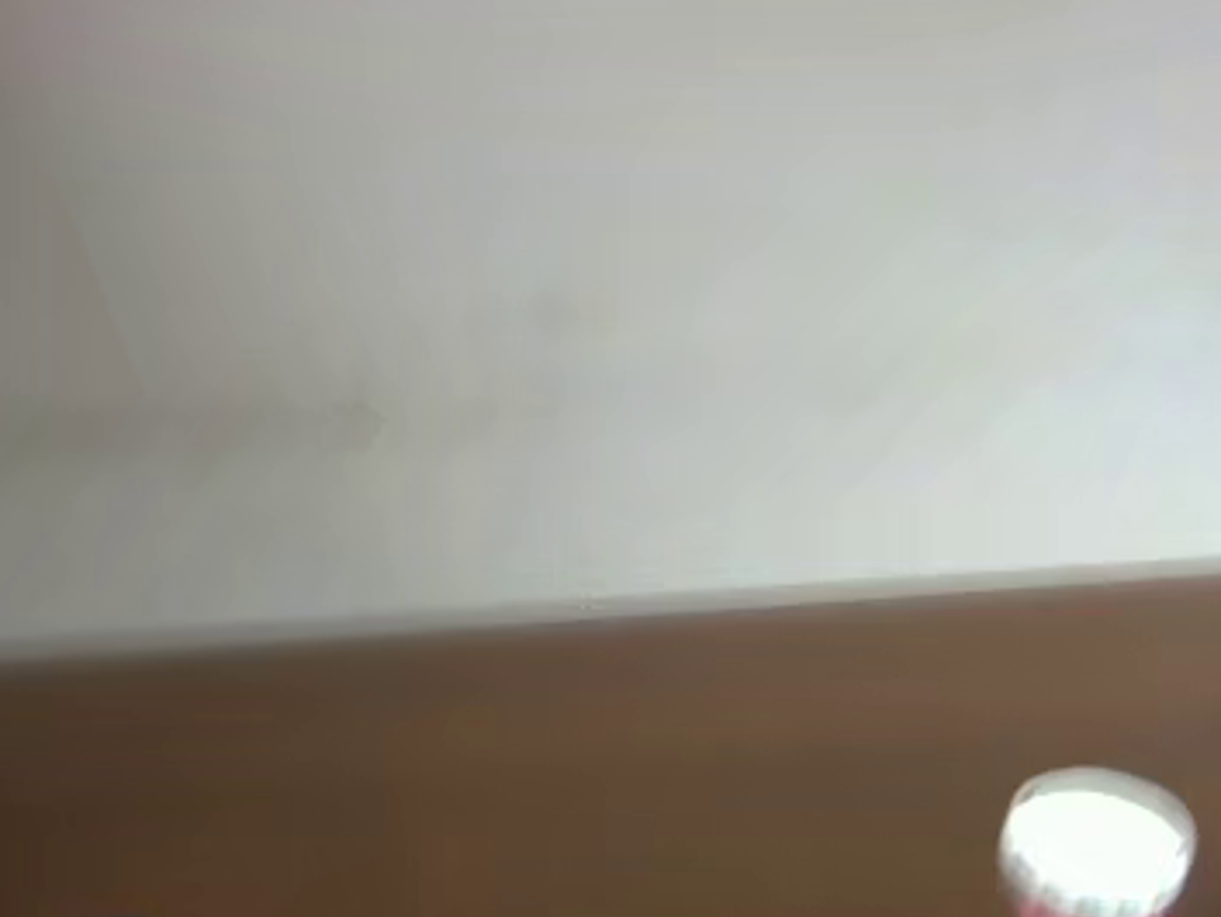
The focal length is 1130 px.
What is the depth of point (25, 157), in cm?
53.8
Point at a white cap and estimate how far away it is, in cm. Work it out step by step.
Location: (1098, 835)
Edge pixels: (1009, 821), (1189, 870)
Size in pixels = sqrt((1189 - 1009)^2 + (870 - 821)^2) = 187 px
True size ≈ 3.4 cm
Distance from the camera = focal length * true size / size in pixels = 1130 * 3.4 / 187 = 20.5 cm
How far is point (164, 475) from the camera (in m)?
0.601
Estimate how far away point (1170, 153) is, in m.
0.569
